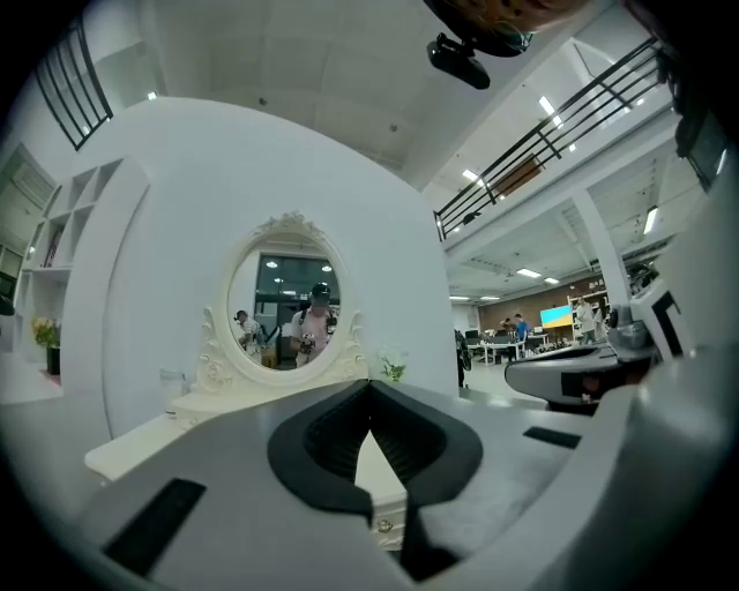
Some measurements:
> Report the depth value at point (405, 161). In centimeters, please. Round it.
I'd estimate 440 cm.
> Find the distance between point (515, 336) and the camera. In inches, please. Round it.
About 183 in.
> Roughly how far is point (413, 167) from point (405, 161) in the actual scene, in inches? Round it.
I'd say 14 in.
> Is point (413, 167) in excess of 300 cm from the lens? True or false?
true
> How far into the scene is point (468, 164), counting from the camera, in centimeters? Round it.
I'd say 382 cm.
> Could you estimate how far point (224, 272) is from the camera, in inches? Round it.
Point (224, 272) sits about 22 in away.
